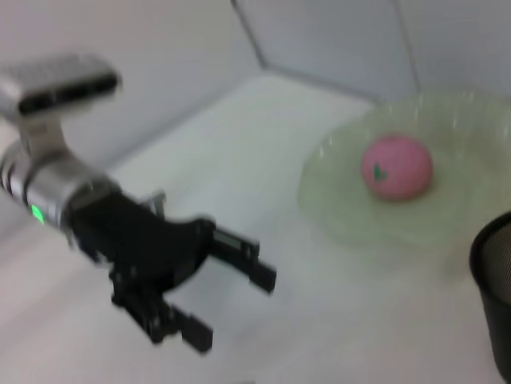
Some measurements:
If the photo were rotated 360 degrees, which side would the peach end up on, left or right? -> right
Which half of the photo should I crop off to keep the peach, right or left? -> left
